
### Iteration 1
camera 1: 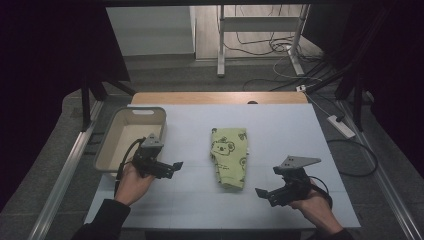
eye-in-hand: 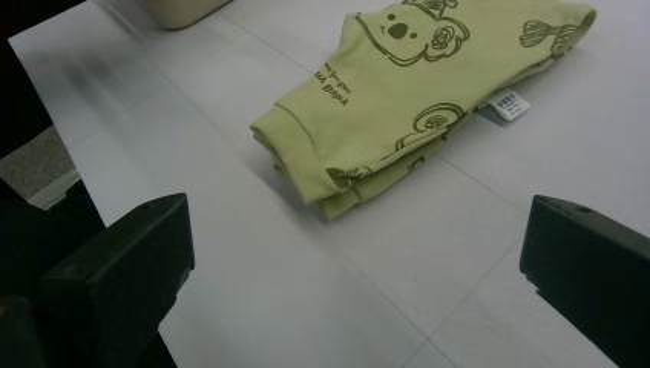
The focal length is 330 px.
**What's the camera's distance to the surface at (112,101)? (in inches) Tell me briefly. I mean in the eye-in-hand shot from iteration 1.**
Maybe 12.3 inches.


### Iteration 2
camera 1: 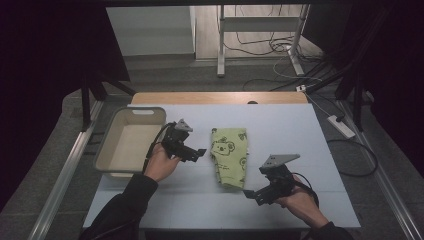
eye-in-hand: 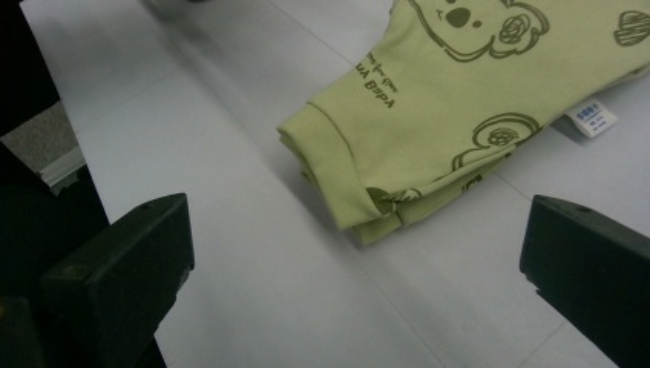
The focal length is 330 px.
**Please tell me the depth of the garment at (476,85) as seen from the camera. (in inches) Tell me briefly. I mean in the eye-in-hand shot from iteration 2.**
I'd say 7.4 inches.

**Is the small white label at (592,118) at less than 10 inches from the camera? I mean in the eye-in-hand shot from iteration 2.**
Yes

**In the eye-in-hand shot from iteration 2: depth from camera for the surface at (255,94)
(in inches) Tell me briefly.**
About 9.8 inches from the camera.

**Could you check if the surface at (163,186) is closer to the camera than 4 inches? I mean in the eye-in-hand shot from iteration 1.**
No

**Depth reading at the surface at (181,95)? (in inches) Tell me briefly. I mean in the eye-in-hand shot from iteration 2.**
10.3 inches.

